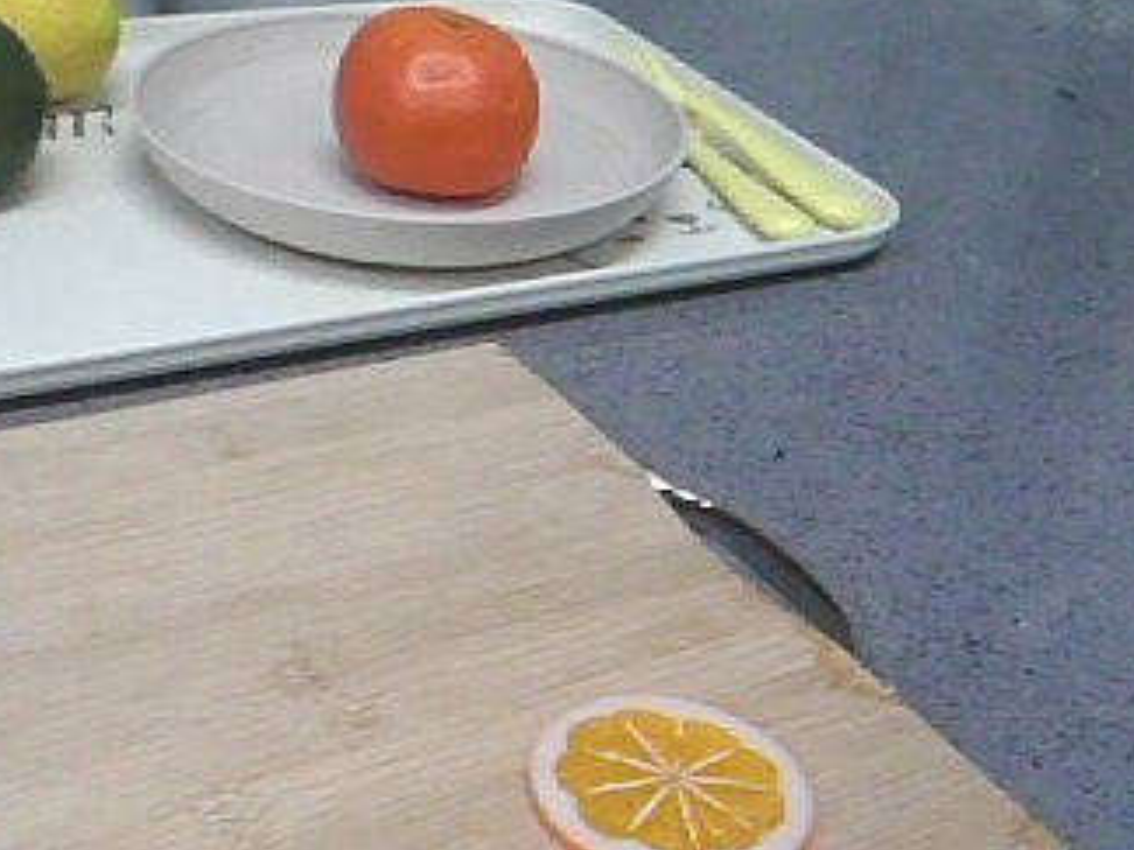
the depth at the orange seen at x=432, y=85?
Close to 56.4 centimetres.
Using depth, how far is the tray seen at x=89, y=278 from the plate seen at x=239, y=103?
Close to 16.1 centimetres.
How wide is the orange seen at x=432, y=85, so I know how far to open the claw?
Somewhere near 6.7 centimetres.
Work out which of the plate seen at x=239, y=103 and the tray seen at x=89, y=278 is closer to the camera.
The tray is nearer.
